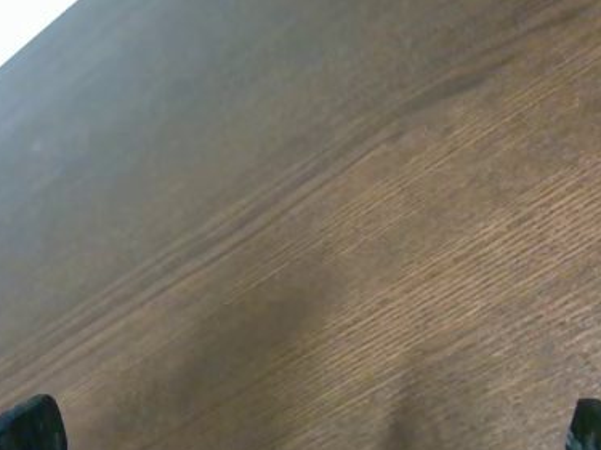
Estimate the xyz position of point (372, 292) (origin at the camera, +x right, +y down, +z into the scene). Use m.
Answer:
(0.030, 0.028, 0.216)

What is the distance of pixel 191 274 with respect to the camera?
0.273 meters

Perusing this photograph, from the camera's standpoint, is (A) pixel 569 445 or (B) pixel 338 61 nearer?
(A) pixel 569 445

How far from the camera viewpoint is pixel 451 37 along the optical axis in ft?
0.855

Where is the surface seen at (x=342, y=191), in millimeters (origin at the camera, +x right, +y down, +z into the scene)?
(20, -16, 249)

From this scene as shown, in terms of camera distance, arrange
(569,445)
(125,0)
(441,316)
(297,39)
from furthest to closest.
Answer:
(125,0) → (297,39) → (441,316) → (569,445)

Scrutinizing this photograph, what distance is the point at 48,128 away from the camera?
438 mm

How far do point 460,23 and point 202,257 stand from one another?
179 millimetres

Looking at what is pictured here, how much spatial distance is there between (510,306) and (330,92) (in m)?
0.155

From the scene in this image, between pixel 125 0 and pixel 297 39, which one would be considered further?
pixel 125 0

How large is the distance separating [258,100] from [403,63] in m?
0.091

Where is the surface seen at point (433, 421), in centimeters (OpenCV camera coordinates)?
(4.7, 6.9, 18.0)

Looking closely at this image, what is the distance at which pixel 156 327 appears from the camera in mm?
268

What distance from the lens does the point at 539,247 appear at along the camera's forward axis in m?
0.190

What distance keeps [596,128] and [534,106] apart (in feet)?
0.092

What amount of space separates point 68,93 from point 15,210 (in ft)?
0.374

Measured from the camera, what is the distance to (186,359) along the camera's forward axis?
0.248 meters

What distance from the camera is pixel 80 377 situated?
27.9cm

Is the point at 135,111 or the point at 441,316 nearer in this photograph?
the point at 441,316

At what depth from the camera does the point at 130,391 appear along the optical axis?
256mm

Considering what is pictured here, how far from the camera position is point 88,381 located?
0.900 ft

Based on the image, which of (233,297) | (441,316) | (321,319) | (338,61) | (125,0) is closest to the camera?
(441,316)

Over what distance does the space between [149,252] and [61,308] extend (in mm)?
70
